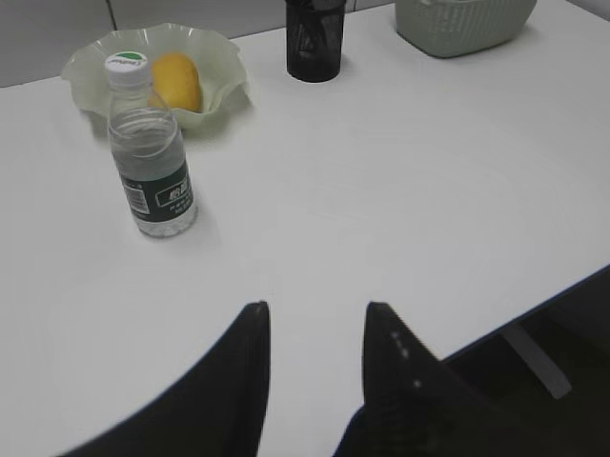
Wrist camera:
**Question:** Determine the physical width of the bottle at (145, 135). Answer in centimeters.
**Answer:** 5.6cm.

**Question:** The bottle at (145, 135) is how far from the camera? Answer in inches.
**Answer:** 14.6in.

